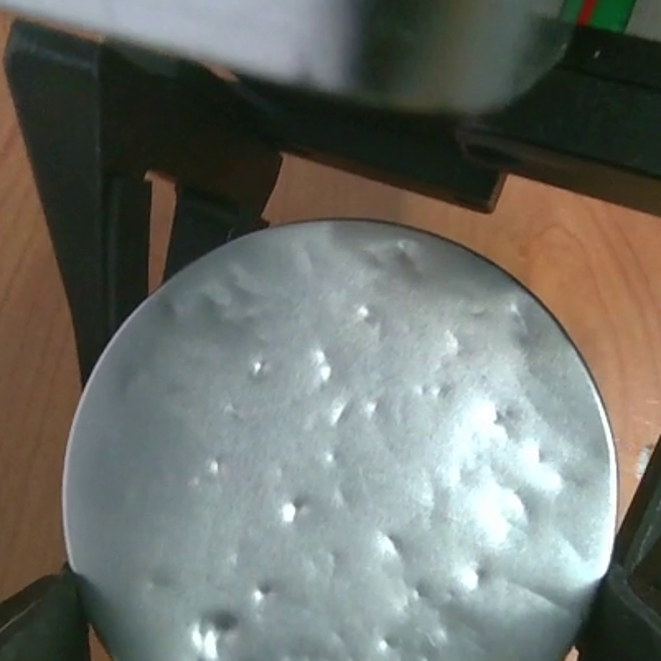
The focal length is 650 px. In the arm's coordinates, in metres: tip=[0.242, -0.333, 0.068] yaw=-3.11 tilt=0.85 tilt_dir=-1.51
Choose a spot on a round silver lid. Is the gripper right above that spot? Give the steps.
Round silver lid: at (342, 457)
Where the gripper would land: (334, 618)
Gap right in the picture: about 0.001 m
Gap up in the picture: about 0.022 m
Picture right, in the arm's axes = (cos(yaw), sin(yaw)) = (cos(-3.11), sin(-3.11)) = (-1.000, -0.032)
Picture up, in the arm's axes = (-sin(yaw), cos(yaw)) = (0.032, -1.000)
Move = gap right * picture right + gap up * picture up = 0.001 * (-1.000, -0.032) + 0.022 * (0.032, -1.000) = (0.000, -0.022) m
Goal = tip + move = (0.242, -0.333) + (0.000, -0.022) = (0.242, -0.355) m
Length of the move = sqrt(0.000^2 + (-0.022)^2) = 0.022 m
Lined up (within 0.02 m)? 0.022 >= 0.02, so no
